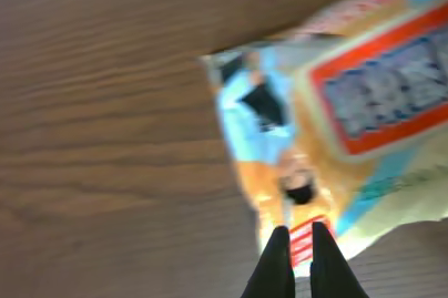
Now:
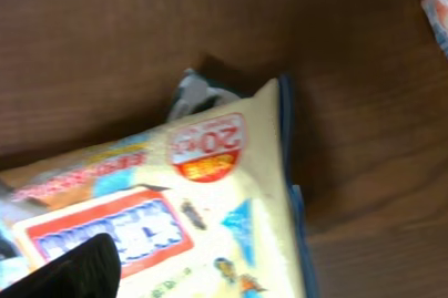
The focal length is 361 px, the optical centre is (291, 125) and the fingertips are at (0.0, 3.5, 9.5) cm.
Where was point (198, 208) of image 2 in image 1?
out of view
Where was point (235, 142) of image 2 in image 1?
out of view
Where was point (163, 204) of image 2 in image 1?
out of view
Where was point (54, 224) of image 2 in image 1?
[353, 55]
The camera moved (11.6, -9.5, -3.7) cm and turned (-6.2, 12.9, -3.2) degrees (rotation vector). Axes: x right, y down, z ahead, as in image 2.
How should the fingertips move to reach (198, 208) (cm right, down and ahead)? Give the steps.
In image 1: out of view, so can't triangulate
Estimated depth ≈ 17.7 cm
Right of the camera = (x - centre x) * depth / focal length = (198 - 291) * 17.7 / 361 = -4.6 cm
Down from the camera = (y - centre y) * depth / focal length = (208 - 125) * 17.7 / 361 = 4.1 cm
From the fingertips = (right, down, depth) - fingertips = (-4.6, 4.1, 17.7) - (0.0, 3.5, 9.5) = (-4.6, 0.6, 8.2) cm
Between the fingers? no
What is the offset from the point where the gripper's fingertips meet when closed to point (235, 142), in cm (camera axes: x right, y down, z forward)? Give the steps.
In image 1: out of view, so can't triangulate
Estimated depth ≈ 17.2 cm
Right of the camera = (x - centre x) * depth / focal length = (235 - 291) * 17.2 / 361 = -2.7 cm
Down from the camera = (y - centre y) * depth / focal length = (142 - 125) * 17.2 / 361 = 0.8 cm
From the fingertips = (right, down, depth) - fingertips = (-2.7, 0.8, 17.2) - (0.0, 3.5, 9.5) = (-2.7, -2.7, 7.7) cm
Between the fingers? no
